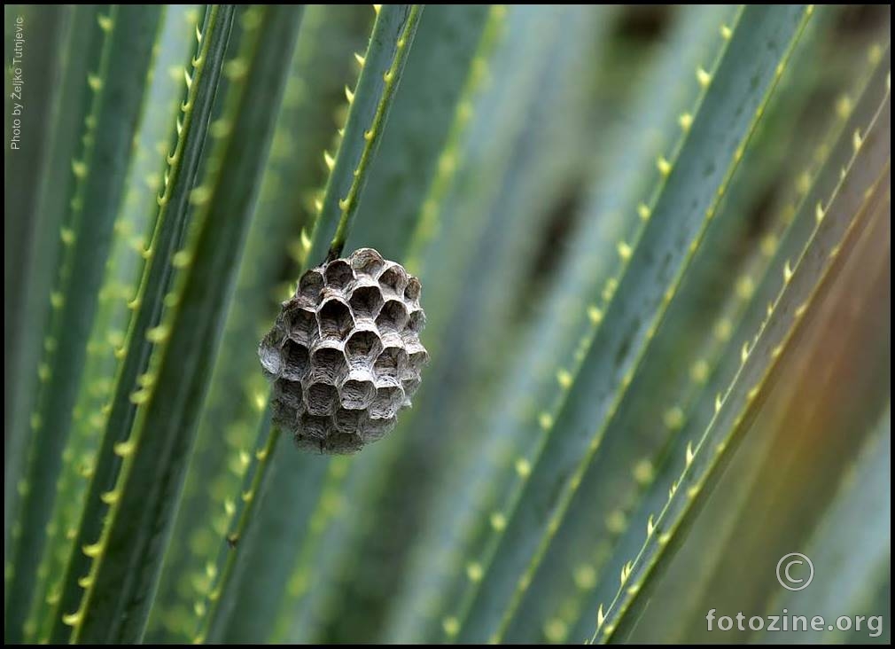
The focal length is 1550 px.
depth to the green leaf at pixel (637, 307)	266 millimeters
